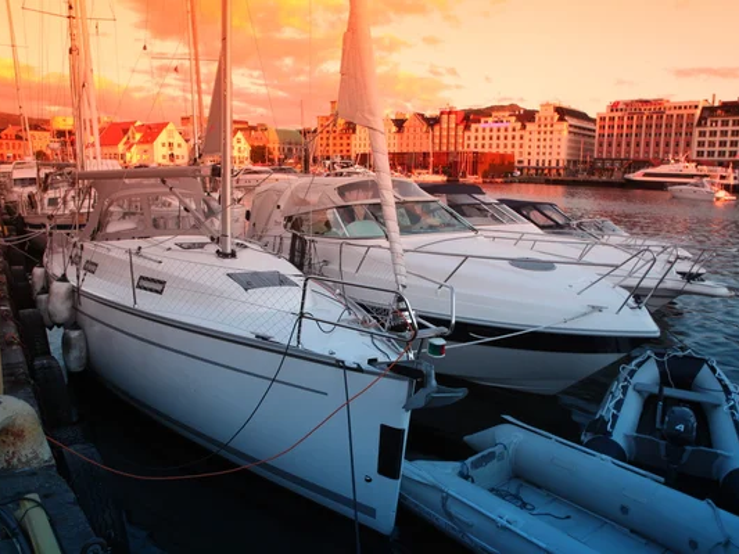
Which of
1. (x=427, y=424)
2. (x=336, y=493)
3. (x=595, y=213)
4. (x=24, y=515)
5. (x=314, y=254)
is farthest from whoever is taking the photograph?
(x=595, y=213)

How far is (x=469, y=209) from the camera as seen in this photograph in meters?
13.3

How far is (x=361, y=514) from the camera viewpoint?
18.0 feet

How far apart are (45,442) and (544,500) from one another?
425cm

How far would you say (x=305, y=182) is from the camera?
35.1ft

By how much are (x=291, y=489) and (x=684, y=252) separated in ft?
41.2

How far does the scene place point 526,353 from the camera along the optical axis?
7867 millimetres

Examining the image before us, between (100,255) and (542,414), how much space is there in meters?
6.20

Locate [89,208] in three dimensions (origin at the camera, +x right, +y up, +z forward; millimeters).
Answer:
(-4520, 1109, 10287)

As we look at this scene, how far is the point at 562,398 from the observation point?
890 cm

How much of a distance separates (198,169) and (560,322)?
4.90m

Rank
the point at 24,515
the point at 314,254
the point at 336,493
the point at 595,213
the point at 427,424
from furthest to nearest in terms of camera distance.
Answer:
the point at 595,213 → the point at 314,254 → the point at 427,424 → the point at 336,493 → the point at 24,515

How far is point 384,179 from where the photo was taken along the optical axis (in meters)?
4.94

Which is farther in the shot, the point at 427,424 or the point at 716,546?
the point at 427,424

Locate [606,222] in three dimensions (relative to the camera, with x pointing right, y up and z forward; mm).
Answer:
(6523, 1508, 17197)

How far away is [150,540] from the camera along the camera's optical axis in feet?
18.4

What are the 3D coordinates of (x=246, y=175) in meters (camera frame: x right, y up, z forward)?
(-3.44, 2.85, 17.68)

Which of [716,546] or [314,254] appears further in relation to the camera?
[314,254]

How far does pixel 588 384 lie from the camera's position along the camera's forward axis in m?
9.48

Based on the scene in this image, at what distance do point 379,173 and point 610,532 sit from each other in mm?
3600

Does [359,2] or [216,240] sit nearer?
[359,2]

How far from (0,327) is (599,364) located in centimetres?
747

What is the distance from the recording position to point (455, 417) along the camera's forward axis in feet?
26.8
